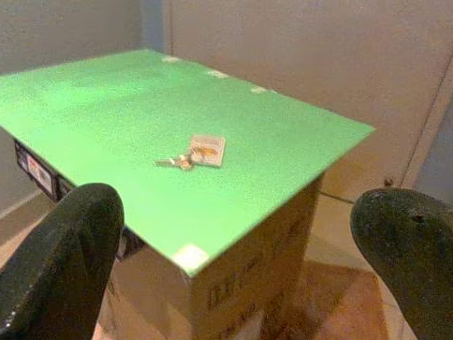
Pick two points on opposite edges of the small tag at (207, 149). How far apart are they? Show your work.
Physical size ≈ 4.6 cm
Edges: (190, 147), (222, 152)
Size in pixels = sqrt((222 - 190)^2 + (152 - 147)^2) = 32 px
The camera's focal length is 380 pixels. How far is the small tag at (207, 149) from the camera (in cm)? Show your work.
Distance from the camera = focal length * physical size / size in pixels = 380 * 4.6 / 32 = 54.6 cm
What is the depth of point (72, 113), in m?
0.60
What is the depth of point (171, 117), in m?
0.61
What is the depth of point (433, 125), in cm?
102.5
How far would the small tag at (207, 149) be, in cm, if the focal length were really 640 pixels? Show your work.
Distance from the camera = focal length * physical size / size in pixels = 640 * 4.6 / 32 = 92.0 cm
